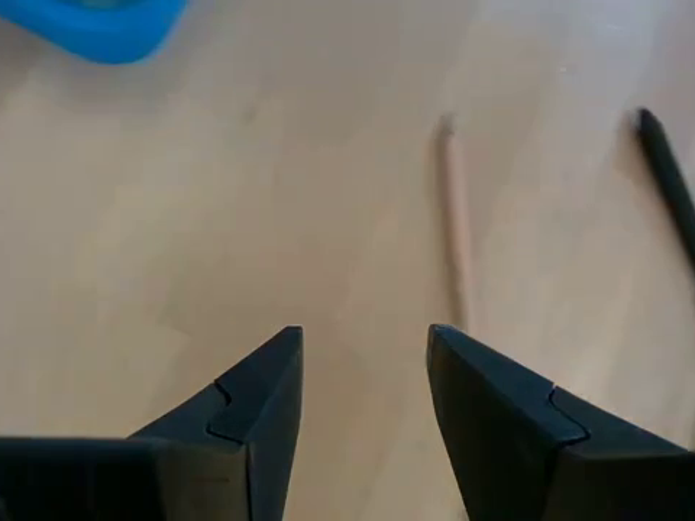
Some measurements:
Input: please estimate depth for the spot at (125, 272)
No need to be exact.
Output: 0.16m
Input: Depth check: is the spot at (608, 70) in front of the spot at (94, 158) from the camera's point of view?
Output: No
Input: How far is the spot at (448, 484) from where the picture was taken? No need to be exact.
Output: 0.20m
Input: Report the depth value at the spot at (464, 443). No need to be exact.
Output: 0.09m
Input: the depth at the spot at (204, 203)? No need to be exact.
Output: 0.17m
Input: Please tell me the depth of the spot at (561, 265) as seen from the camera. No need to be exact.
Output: 0.23m
